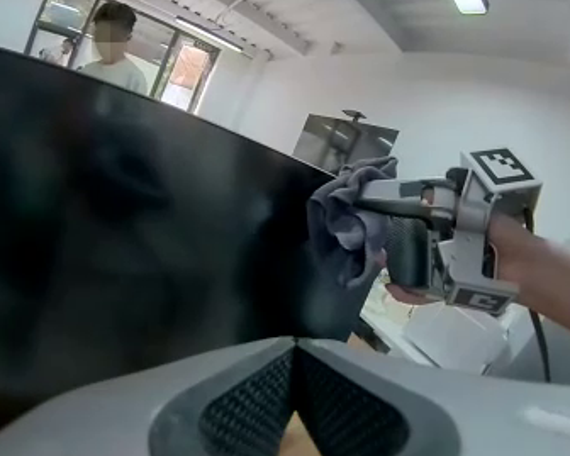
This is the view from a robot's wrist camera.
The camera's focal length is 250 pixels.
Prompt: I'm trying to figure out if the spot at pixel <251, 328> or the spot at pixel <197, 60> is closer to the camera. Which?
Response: The spot at pixel <251, 328>.

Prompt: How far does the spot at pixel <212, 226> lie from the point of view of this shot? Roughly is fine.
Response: 0.21 meters.

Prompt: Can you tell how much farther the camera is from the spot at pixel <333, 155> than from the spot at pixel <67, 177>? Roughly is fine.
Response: 2.20 meters.

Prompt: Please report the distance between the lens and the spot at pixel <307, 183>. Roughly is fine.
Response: 0.26 meters.

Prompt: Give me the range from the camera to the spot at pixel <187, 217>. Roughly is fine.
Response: 0.20 meters.

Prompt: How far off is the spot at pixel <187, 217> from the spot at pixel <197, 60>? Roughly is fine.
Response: 5.87 meters.

